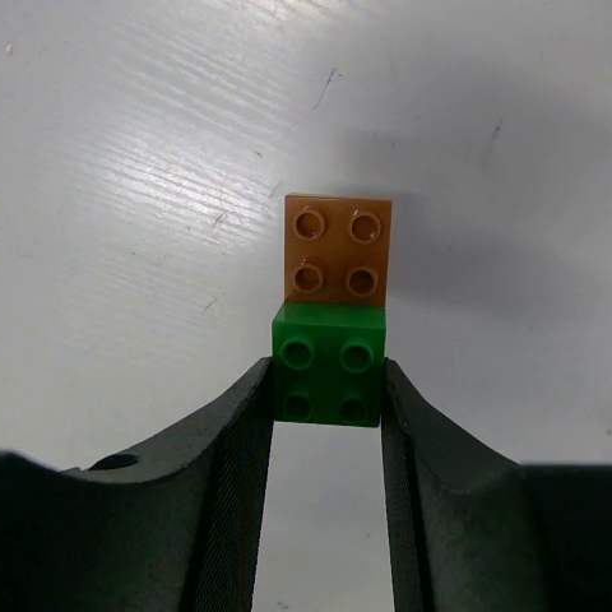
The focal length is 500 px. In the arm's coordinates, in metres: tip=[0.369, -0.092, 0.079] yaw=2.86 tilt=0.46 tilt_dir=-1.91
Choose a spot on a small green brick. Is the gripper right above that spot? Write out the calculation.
Small green brick: at (328, 344)
Going straight down, the gripper lands at: (327, 368)
Gap right in the picture ≈ 0.001 m
Gap up in the picture ≈ 0.013 m
Picture right, in the arm's axes = (cos(yaw), sin(yaw)) = (cos(2.86), sin(2.86)) = (-0.961, 0.278)
Picture up, in the arm's axes = (-sin(yaw), cos(yaw)) = (-0.278, -0.961)
Move = gap right · picture right + gap up · picture up = 0.001 · (-0.961, 0.278) + 0.013 · (-0.278, -0.961) = (-0.005, -0.012) m
Goal = tip + move = (0.369, -0.092) + (-0.005, -0.012) = (0.364, -0.104) m
Length of the move = √((-0.005)² + (-0.012)²) = 0.013 m
Lined up (within 0.02 m)? 0.013 < 0.02, so yes
